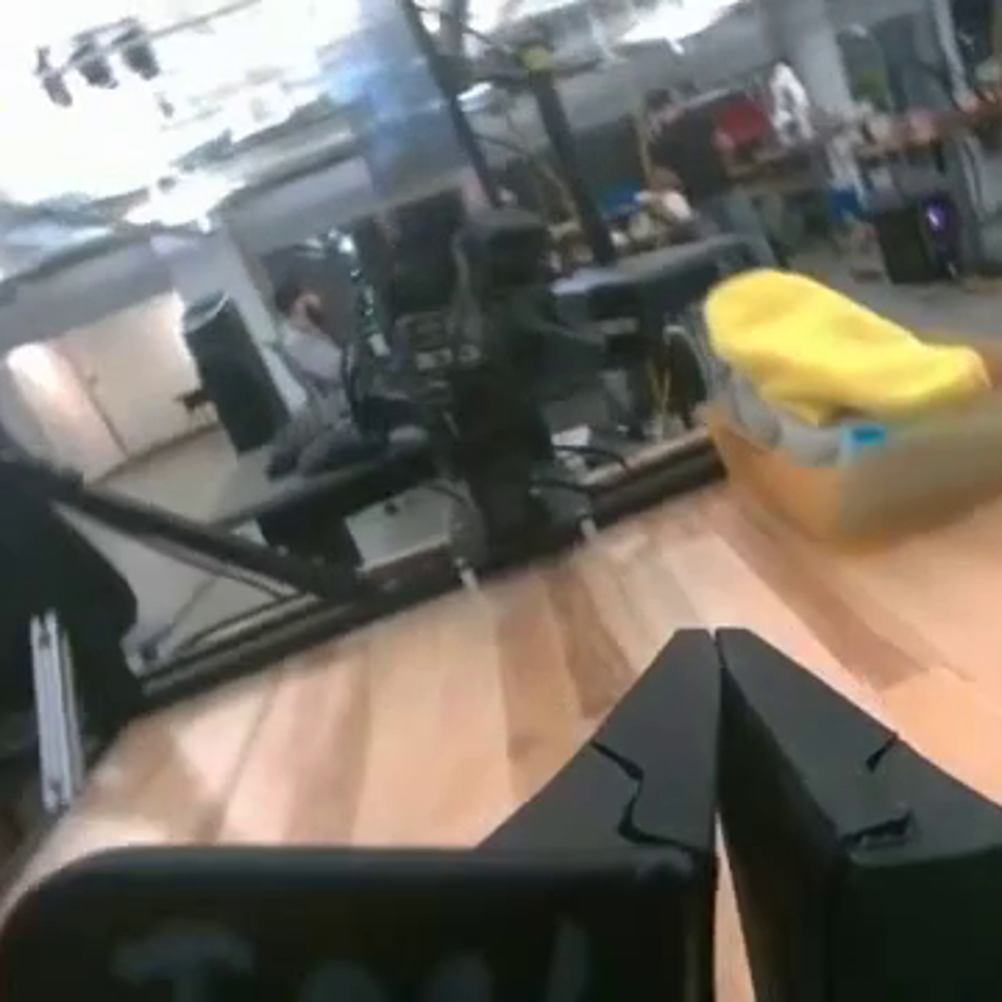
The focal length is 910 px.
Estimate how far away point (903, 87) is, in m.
4.515
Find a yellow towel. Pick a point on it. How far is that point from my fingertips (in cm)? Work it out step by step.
Where the fingertips would meet: pixel (708, 661), depth ~ 10.9 cm
Yellow towel: pixel (836, 366), depth ~ 58.4 cm
Forward = object depth - fingertip depth = 58.4 - 10.9 = 47.5 cm
Right of the fingertips ~ 12.9 cm
Down from the fingertips ~ -11.0 cm
Straight-line distance = sqrt(forward**2 + right**2 + down**2) = sqrt(47.5**2 + 12.9**2 + (-11.0)**2) = 50.4 cm
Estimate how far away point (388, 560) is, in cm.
80.6
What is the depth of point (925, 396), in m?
0.561
